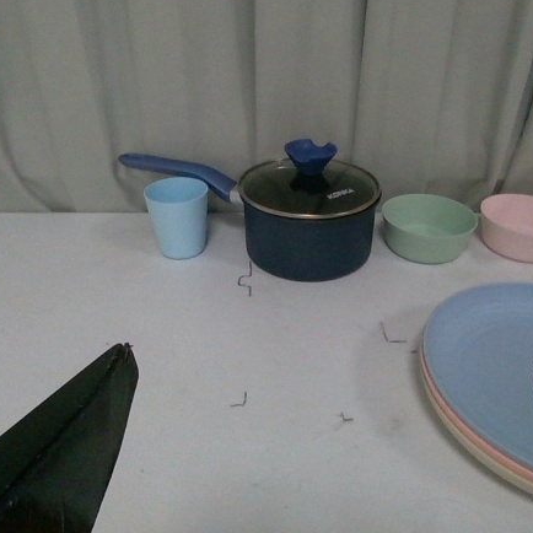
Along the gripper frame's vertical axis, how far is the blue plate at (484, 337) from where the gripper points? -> 24.2 cm down.
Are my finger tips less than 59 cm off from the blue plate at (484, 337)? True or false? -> True.
